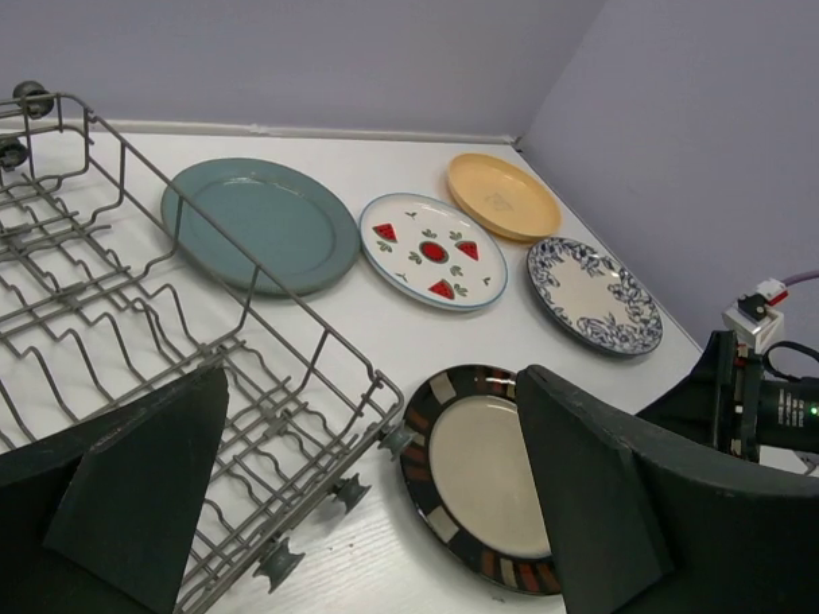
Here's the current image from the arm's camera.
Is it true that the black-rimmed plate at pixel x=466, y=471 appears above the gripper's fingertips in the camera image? No.
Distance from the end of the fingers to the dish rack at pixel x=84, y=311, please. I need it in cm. Distance is 40.2 cm.
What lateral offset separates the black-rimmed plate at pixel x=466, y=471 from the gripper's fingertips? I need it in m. My estimate is 0.076 m right.
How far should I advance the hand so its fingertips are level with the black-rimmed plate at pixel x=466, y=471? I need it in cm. Around 11.0 cm to go.
